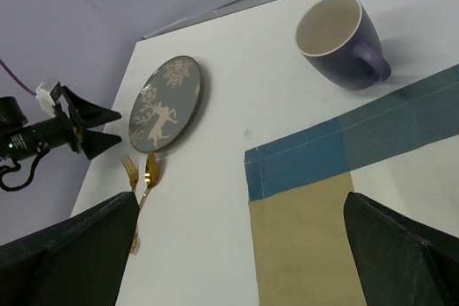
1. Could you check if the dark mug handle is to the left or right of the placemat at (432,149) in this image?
left
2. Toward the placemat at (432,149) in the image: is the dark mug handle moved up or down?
down
